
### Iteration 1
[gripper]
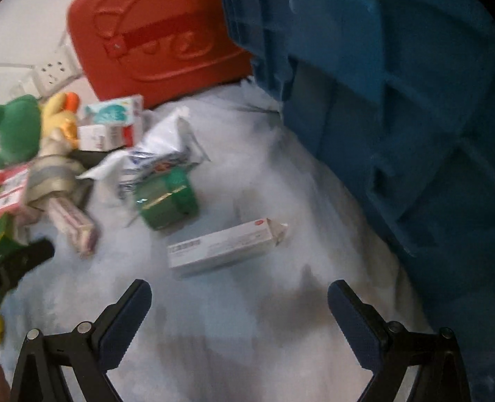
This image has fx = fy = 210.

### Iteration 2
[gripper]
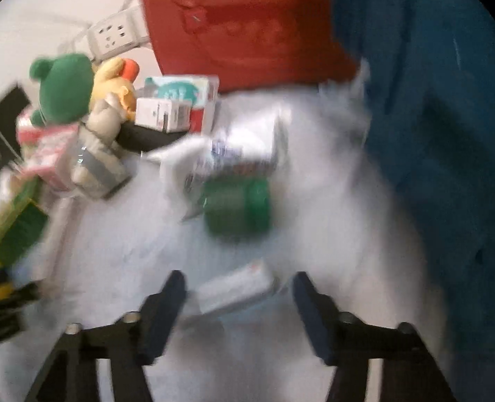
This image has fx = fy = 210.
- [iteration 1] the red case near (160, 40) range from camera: 7.2 in
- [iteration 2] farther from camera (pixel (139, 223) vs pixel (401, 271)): pixel (139, 223)
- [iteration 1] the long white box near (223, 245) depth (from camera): 5.5 in
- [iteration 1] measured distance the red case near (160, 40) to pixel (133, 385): 12.9 in
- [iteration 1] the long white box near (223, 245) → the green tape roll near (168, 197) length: 2.0 in
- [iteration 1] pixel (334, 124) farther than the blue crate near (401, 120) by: 3.1 in
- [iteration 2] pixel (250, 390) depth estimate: 3.5 in
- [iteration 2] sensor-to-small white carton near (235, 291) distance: 4.4 in
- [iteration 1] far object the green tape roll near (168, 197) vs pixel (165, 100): pixel (165, 100)
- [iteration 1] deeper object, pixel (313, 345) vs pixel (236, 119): pixel (236, 119)
